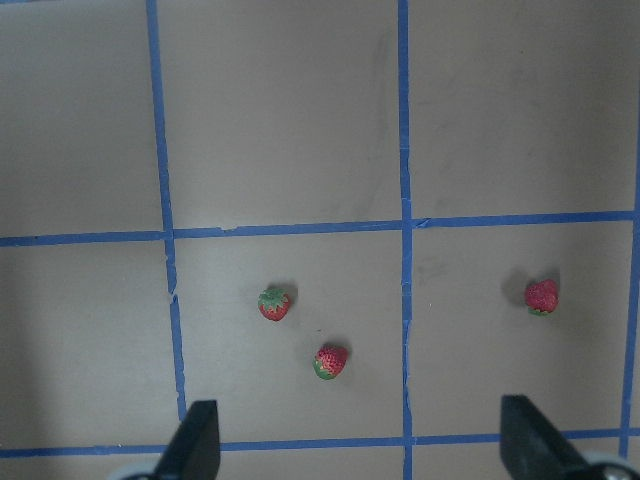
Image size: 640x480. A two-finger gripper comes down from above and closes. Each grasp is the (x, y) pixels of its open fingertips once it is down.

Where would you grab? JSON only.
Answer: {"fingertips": [[300, 350], [358, 365]]}

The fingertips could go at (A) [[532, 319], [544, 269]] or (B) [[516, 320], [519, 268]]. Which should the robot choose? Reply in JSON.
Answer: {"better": "A", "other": "slips"}

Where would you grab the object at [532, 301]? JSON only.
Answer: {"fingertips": [[503, 291], [568, 298]]}

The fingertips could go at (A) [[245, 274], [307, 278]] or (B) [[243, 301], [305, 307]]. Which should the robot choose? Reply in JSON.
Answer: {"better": "B", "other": "misses"}

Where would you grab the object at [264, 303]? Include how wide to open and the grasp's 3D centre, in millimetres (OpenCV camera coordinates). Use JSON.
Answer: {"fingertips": [[250, 293], [298, 310]], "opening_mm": 52, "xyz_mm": [-48, 62, 478]}

